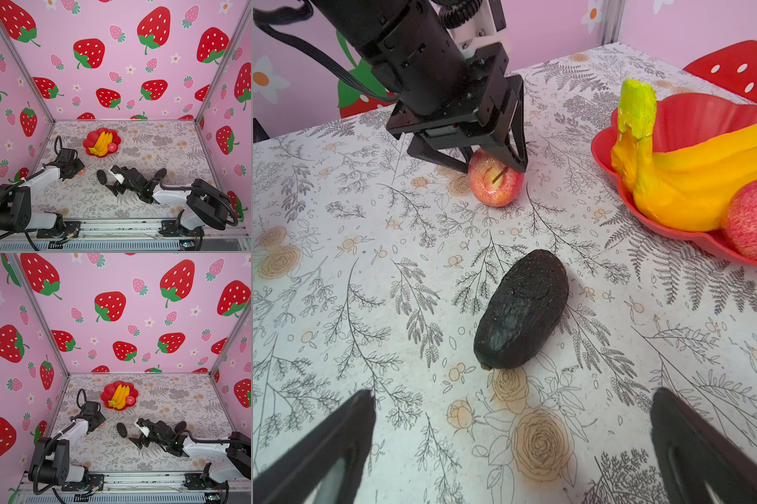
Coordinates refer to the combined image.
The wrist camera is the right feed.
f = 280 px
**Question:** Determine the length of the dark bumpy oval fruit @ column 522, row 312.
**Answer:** At its longest, the dark bumpy oval fruit @ column 522, row 312 measures roughly 87 mm.

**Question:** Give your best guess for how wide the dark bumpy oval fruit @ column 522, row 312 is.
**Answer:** The estimated width of the dark bumpy oval fruit @ column 522, row 312 is 49 mm.

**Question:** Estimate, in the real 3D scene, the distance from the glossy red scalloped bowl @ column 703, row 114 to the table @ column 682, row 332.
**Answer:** Measured in 3D, the distance from the glossy red scalloped bowl @ column 703, row 114 to the table @ column 682, row 332 is 274 mm.

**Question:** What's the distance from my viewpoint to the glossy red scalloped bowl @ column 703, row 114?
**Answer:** Looking through the camera, the glossy red scalloped bowl @ column 703, row 114 is about 354 mm away.

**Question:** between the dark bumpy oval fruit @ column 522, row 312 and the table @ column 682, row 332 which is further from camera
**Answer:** Of the dark bumpy oval fruit @ column 522, row 312 and the table @ column 682, row 332, the more remote from the camera is the table.

